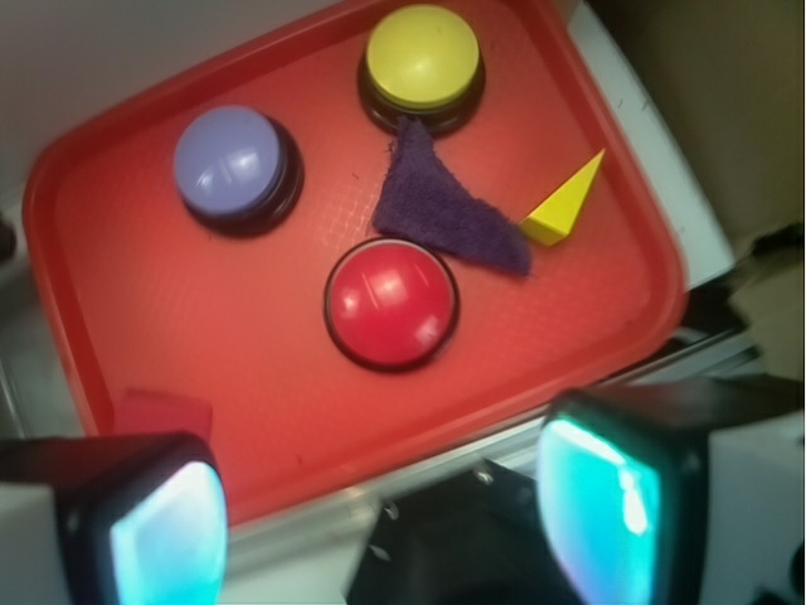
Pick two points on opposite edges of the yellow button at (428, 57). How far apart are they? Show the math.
Physical span ≈ 7.1 cm
Edge pixels: (367, 57), (479, 57)
Span in the image = 479 - 367 = 112 px
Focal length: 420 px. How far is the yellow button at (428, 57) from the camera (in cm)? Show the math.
Distance from the camera = focal length × physical span / span in the image = 420 × 7.1 / 112 = 26.6 cm
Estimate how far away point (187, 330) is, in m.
0.282
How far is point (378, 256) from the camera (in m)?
0.254
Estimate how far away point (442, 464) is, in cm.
26.2
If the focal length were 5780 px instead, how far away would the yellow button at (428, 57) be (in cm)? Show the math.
Distance from the camera = focal length × physical span / span in the image = 5780 × 7.1 / 112 = 366.4 cm
